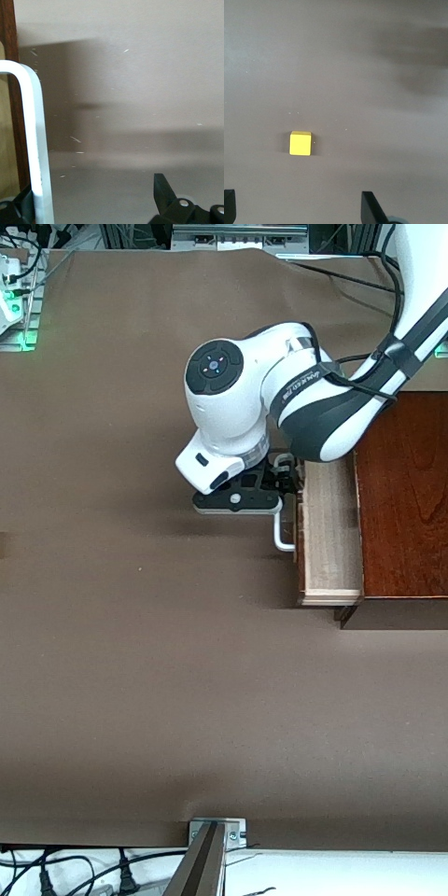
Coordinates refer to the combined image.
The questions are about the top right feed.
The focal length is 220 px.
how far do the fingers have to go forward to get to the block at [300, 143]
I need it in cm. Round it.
Roughly 35 cm ahead of the tips.

